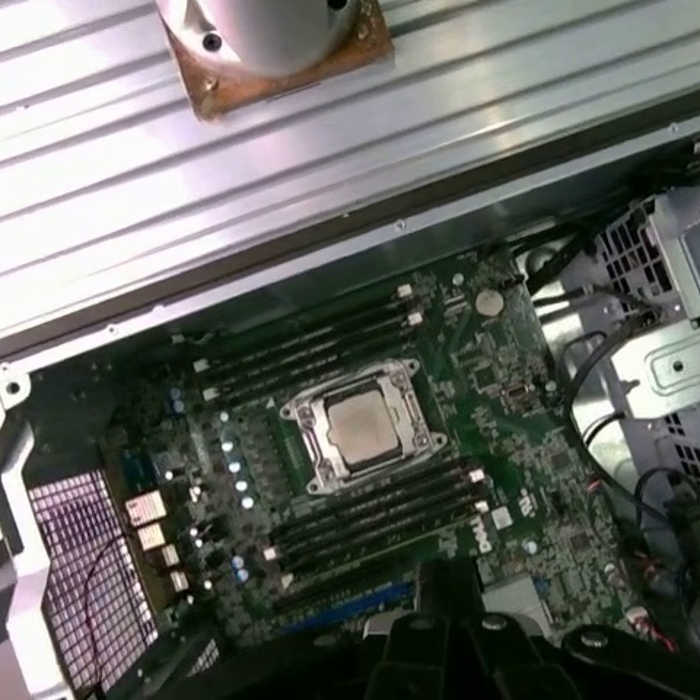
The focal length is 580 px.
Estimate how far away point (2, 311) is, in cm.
42.6
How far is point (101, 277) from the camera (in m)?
0.43
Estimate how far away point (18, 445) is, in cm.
26.9
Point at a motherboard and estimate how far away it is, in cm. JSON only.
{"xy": [371, 433], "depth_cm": 40.1}
